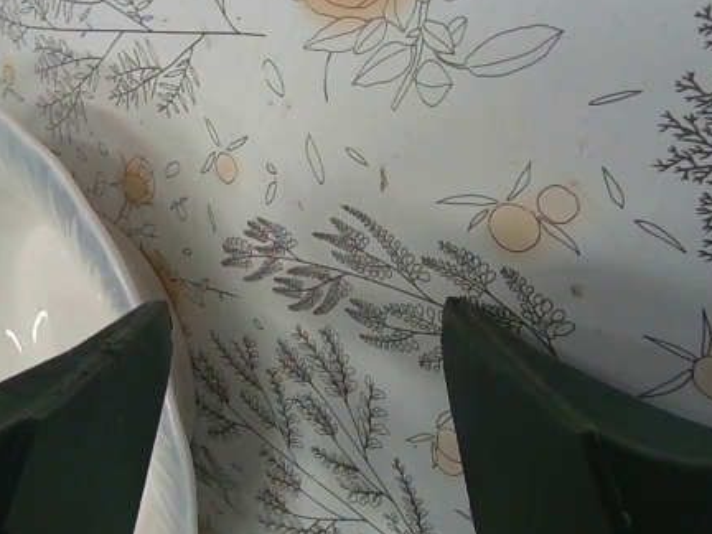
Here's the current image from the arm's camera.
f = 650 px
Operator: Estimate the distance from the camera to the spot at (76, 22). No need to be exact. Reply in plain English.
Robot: Somewhere near 0.21 meters.
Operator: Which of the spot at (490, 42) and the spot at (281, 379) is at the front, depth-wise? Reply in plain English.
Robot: That's the spot at (490, 42).
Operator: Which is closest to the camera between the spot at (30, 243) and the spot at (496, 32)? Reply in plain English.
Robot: It's the spot at (496, 32).
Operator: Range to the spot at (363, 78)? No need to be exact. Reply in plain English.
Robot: 0.15 meters or so.
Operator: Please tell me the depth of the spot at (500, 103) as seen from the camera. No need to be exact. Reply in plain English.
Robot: The spot at (500, 103) sits about 0.13 meters away.
